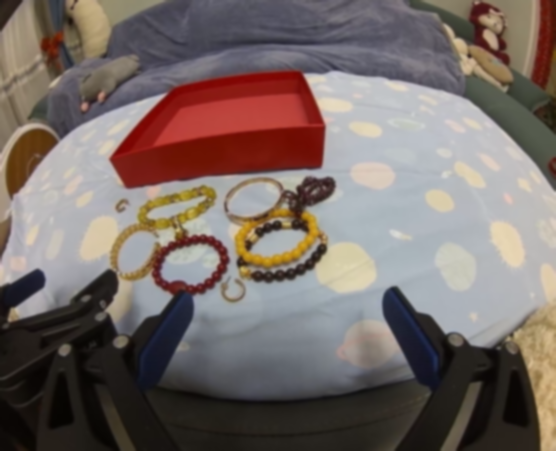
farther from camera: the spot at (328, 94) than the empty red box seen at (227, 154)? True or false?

true

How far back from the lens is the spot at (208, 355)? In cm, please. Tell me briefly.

It's 13.4 cm away.

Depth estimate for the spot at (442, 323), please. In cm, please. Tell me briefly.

The spot at (442, 323) sits about 12.9 cm away.

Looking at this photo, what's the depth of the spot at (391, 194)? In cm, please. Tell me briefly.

Close to 21.1 cm.

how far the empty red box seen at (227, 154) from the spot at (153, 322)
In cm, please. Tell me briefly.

I get 17.9 cm.

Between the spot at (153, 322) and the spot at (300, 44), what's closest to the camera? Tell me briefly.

Closer: the spot at (153, 322)

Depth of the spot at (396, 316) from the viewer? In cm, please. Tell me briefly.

Close to 9.4 cm.

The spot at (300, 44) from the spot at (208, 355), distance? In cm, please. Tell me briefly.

About 136.4 cm apart.

